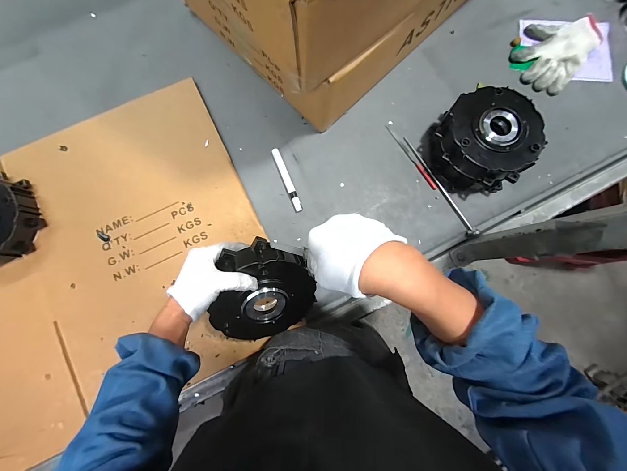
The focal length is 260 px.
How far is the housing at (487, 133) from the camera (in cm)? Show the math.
Opposite edges: (428, 142), (547, 142)
Physical span parallel to the image plane: about 23.7 cm
Span in the image = 547 - 428 = 119 px
Depth = focal length * physical span / span in the image = 260 * 23.7 / 119 = 51.8 cm
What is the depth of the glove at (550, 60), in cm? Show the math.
Opposite edges: (592, 16), (532, 89)
Physical span parallel to the image plane: about 21.6 cm
Span in the image = sqrt((592 - 532)^2 + (89 - 16)^2) = 94 px
Depth = focal length * physical span / span in the image = 260 * 21.6 / 94 = 59.7 cm
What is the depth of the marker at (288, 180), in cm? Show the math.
Opposite edges: (273, 148), (300, 212)
Physical span parallel to the image plane: about 14.4 cm
Span in the image = sqrt((300 - 273)^2 + (212 - 148)^2) = 69 px
Depth = focal length * physical span / span in the image = 260 * 14.4 / 69 = 54.3 cm
